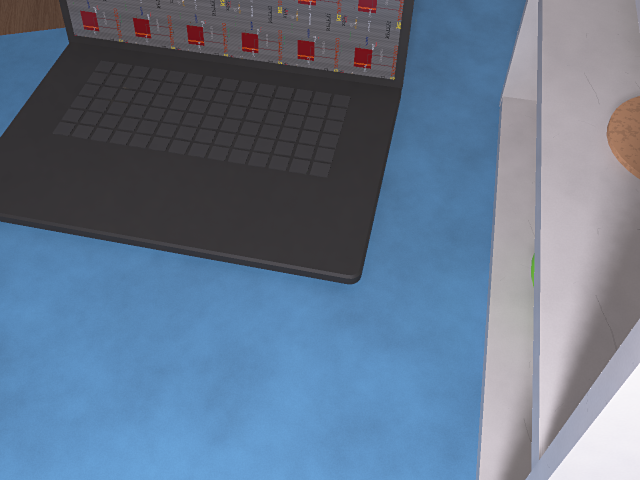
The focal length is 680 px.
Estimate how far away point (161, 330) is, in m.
0.520
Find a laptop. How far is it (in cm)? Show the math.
Position in the image: (215, 129)
Edges: (41, 81), (390, 144)
Apparent size = sqrt((390 - 41)^2 + (144 - 81)^2) = 355 px
Real size: about 35.7 cm
Distance from the camera = focal length * real size / apparent size = 680 * 35.7 / 355 = 68.4 cm
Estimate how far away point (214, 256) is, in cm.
55.4
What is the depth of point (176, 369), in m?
0.500
